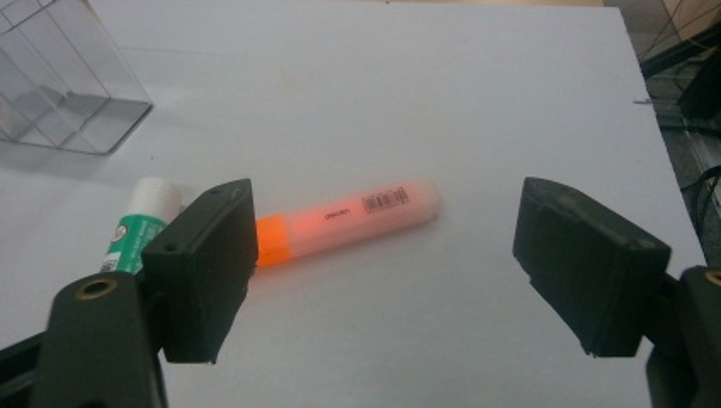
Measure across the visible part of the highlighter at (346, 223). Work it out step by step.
True size ~ 2.4 cm
Edge pixels: (340, 200), (353, 244)
Apparent size = sqrt((353 - 340)**2 + (244 - 200)**2) = 46 px
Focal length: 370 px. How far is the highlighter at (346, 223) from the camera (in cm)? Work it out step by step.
Depth = focal length * true size / apparent size = 370 * 2.4 / 46 = 19.3 cm
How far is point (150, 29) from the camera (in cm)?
36.3
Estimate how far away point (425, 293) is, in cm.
17.5
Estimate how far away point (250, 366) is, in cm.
16.1
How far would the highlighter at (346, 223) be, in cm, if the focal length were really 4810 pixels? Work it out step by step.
Depth = focal length * true size / apparent size = 4810 * 2.4 / 46 = 251.0 cm
